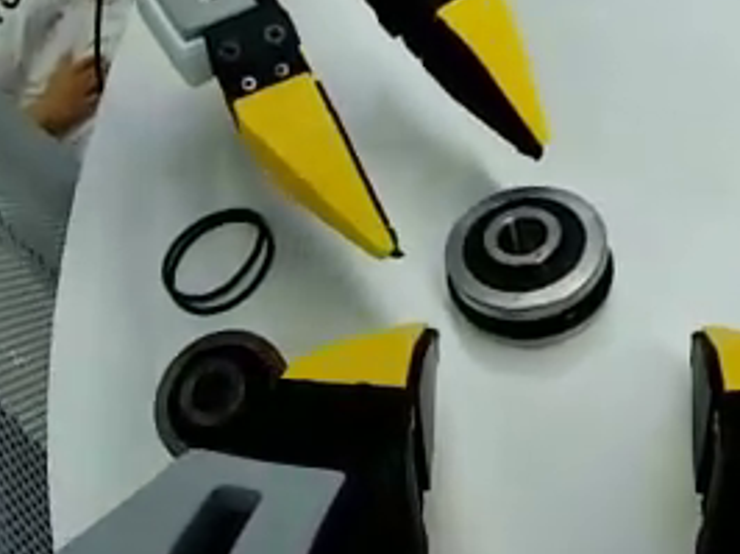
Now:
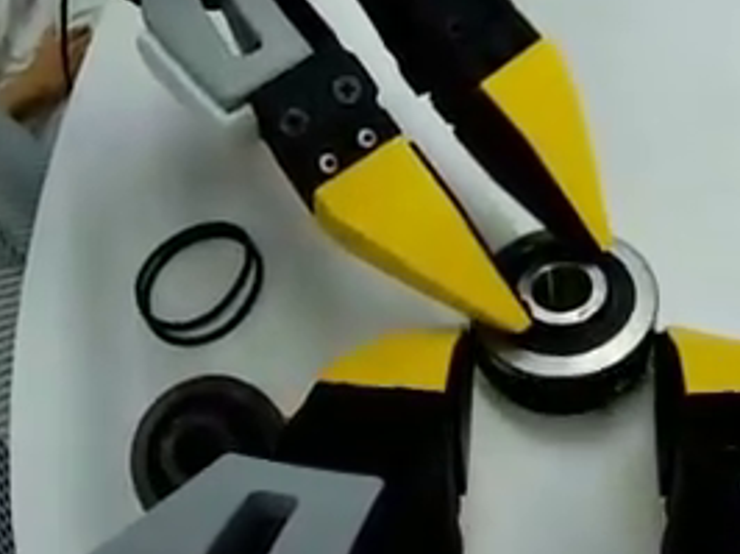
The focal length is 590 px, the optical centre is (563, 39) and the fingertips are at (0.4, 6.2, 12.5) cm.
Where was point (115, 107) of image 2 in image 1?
[143, 103]
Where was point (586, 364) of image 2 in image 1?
[538, 298]
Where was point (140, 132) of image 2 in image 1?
[165, 127]
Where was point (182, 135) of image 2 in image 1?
[201, 131]
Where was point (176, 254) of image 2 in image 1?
[198, 237]
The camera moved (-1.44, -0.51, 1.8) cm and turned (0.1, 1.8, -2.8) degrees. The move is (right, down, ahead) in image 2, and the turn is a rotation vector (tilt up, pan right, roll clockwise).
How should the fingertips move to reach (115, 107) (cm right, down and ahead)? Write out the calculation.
Same point in image 1: (143, 103)
Lens distortion: too large to triangulate
Depth by eye ≈ 21.8 cm
Right of the camera ≈ -21.1 cm
Down from the camera ≈ 3.2 cm
From the fingertips = (right, down, depth) - fingertips = (-21.1, 3.2, 21.8) - (0.4, 6.2, 12.5) = (-21.5, -3.0, 9.3) cm
If I closed now, would that point be between the fingertips? no
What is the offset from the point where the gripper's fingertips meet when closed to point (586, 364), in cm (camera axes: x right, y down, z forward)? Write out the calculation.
Same point in image 1: (538, 298)
Lens distortion: large, but it has little effect on this depth
Without the rotation = (538, 298) rotated by (-0.1, -1.8, 2.8) degrees = (507, 298)
Shift in x = 507 - 586 = -79 px
Pixels from centre = 507 - 563 = -56 px
Depth = (focal length · move right - pixels from centre · move ahead) / shift = (590 · (-1.44) - (-56) · 1.8) / (-79) = (-849.6 - (-100.8)) / (-79) = -748.8 / (-79) = 9.5 cm
Right of the camera ≈ 0.4 cm
Down from the camera ≈ 5.9 cm
From the fingertips = (right, down, depth) - fingertips = (0.4, 5.9, 9.5) - (0.4, 6.2, 12.5) = (0.0, -0.3, -3.0) cm
If I closed now, would that point be between the fingertips? maybe
